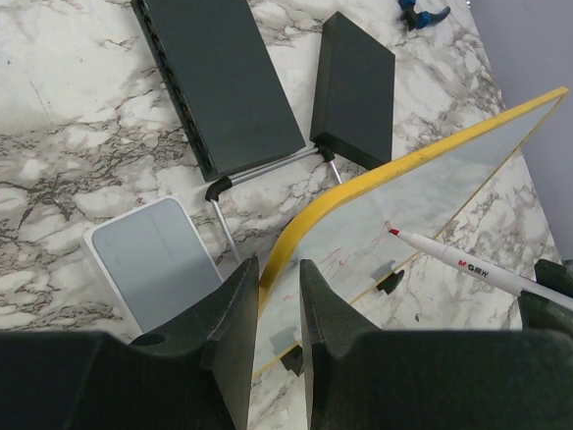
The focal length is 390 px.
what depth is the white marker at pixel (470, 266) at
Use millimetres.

About 191 mm.

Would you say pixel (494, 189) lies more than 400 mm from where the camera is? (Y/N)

Y.

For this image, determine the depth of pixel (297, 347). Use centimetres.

Its depth is about 31.6 cm.

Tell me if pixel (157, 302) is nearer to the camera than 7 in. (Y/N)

N.

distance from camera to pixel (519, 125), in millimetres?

Approximately 259 mm.

